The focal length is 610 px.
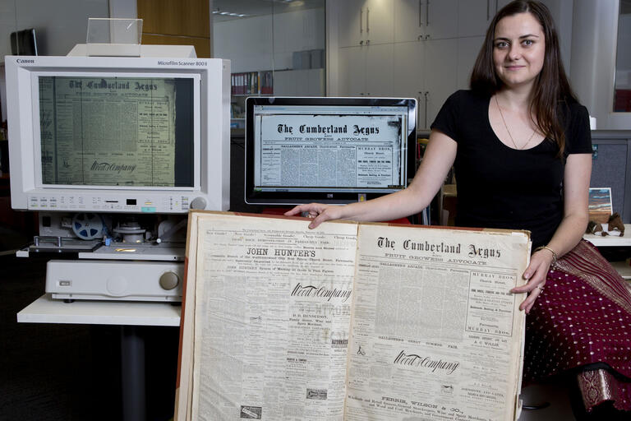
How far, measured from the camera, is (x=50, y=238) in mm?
1360

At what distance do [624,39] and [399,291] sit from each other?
4.80 metres

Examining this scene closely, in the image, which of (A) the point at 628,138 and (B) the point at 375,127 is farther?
(A) the point at 628,138

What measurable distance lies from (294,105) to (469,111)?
0.49 metres

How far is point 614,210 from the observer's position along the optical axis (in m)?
2.35

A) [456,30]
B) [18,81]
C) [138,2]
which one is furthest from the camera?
[456,30]

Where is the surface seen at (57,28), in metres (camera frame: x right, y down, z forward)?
(-1.98, -1.40, 4.65)

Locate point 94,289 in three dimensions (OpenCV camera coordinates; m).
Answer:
(-0.47, 0.17, 1.30)

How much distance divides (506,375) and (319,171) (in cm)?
82

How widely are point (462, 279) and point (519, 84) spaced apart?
1.79ft

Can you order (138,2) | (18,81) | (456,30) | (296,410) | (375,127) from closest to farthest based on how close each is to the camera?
(296,410) → (18,81) → (375,127) → (138,2) → (456,30)

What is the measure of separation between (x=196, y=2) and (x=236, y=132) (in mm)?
3508

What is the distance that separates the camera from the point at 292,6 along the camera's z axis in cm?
663

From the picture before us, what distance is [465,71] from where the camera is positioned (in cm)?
592

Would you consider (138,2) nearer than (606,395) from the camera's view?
No

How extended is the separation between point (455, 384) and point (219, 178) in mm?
646

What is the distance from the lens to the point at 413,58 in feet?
20.4

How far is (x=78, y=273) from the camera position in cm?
130

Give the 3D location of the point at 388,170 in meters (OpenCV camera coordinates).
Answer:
(0.20, -0.11, 1.65)

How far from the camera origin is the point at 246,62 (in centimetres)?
664

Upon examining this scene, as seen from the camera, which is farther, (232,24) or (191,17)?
(232,24)

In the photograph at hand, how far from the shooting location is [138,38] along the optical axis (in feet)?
4.75

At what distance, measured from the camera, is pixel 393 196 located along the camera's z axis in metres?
1.33
